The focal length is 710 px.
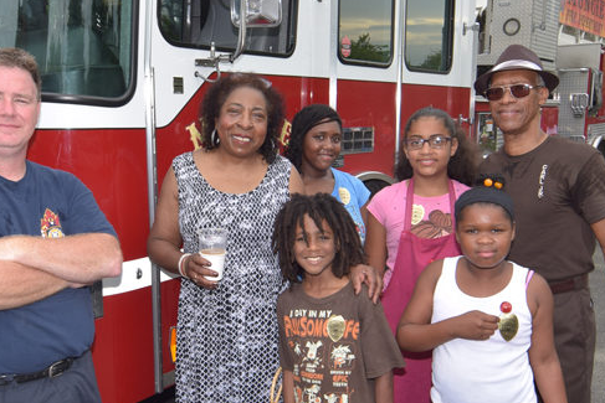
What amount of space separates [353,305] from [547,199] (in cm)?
72

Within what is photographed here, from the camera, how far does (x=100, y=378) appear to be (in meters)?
2.66

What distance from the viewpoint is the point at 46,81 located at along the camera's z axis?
2.51m

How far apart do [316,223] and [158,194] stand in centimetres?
85

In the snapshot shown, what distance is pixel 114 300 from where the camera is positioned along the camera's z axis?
2.69 m

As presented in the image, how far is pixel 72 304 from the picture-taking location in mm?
1942

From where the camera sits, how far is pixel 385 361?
2128 mm

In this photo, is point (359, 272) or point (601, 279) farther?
point (601, 279)

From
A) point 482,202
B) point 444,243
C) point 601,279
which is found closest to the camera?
point 482,202

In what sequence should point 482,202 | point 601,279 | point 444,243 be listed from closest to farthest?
point 482,202 → point 444,243 → point 601,279

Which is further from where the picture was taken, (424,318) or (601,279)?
(601,279)

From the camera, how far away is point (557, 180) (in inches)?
91.2

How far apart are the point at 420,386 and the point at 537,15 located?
574 cm

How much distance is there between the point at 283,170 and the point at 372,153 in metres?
1.80

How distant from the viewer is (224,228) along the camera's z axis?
2.34 meters

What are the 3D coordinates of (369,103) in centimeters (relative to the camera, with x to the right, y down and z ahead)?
(38, -56, 418)

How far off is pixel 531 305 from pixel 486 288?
0.43 feet

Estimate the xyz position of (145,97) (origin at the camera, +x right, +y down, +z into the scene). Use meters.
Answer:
(-0.61, -0.40, 2.75)

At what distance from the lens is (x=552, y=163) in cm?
233

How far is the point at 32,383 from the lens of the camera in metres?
1.80

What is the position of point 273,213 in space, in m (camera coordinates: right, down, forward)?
(-0.10, 0.04, 2.40)

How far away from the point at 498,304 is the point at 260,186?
33.7 inches

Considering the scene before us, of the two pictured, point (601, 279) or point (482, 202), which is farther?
point (601, 279)
